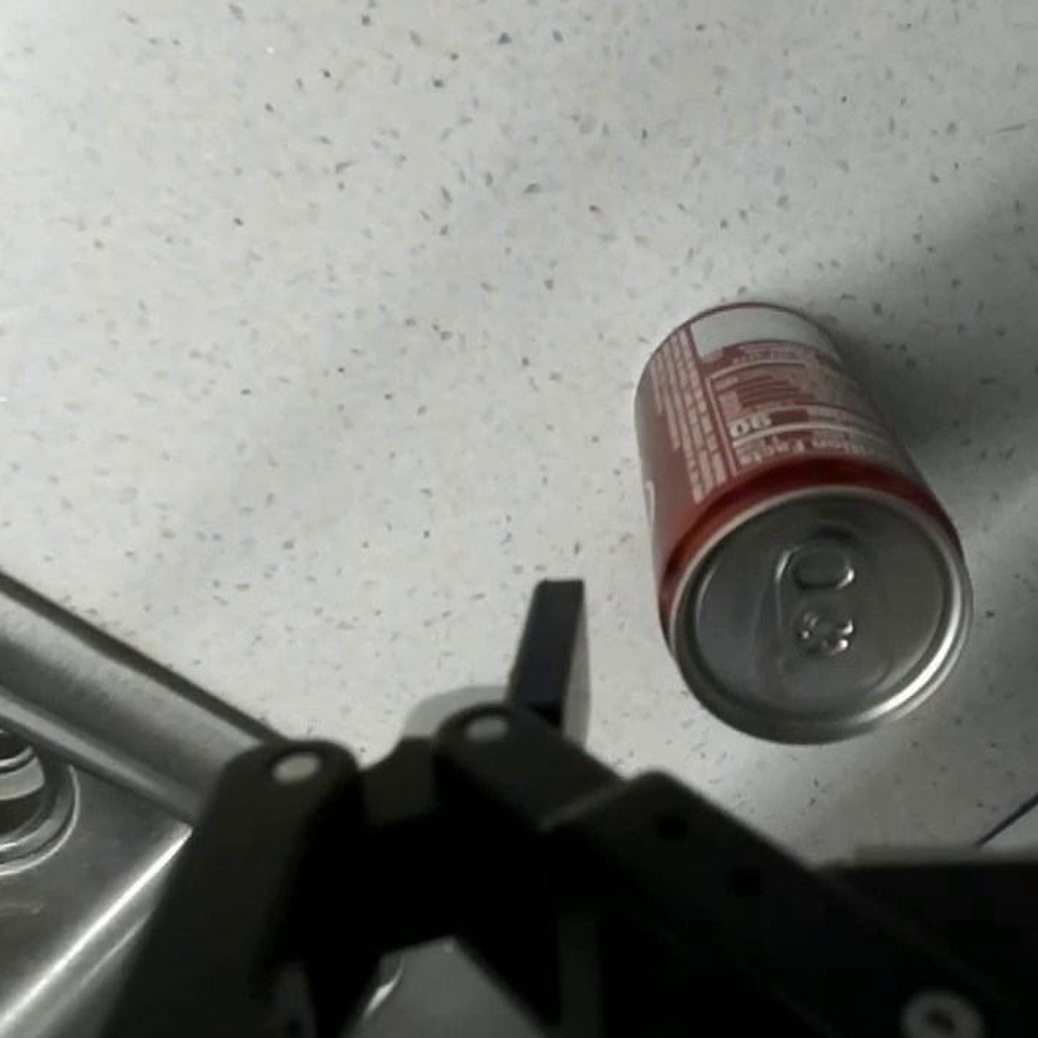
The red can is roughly 4.8 cm across.
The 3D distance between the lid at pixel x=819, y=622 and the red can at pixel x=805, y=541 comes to 1.6 cm.
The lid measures 5.2 cm across.
